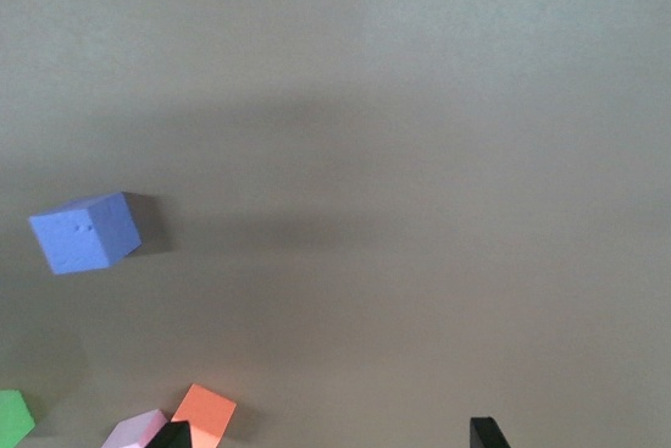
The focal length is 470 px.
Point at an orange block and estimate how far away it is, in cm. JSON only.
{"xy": [205, 409], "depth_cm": 55.8}
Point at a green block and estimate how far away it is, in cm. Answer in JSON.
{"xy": [1, 421], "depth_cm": 57.3}
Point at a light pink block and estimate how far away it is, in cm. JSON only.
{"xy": [132, 433], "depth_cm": 57.2}
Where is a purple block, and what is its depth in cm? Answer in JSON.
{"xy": [86, 233], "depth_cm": 44.0}
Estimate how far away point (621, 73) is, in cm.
40.5
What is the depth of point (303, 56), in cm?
42.1
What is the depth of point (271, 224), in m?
0.490
